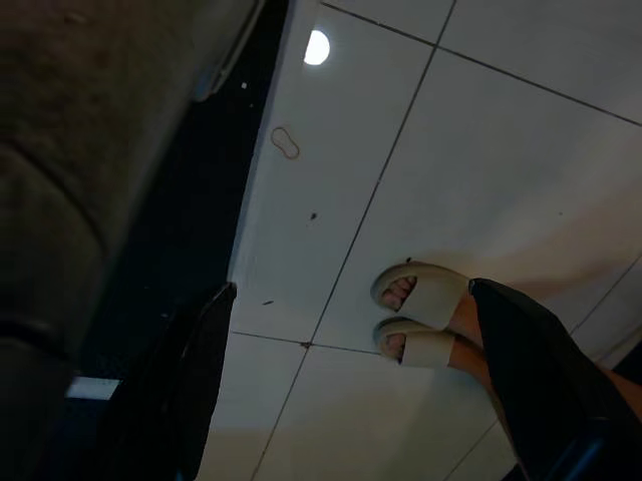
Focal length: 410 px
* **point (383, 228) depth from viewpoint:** 68.0 cm.
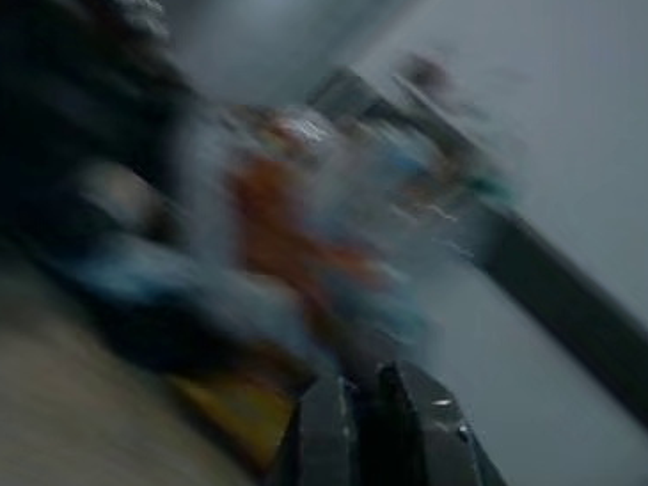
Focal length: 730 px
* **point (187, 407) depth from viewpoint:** 41.5 cm.
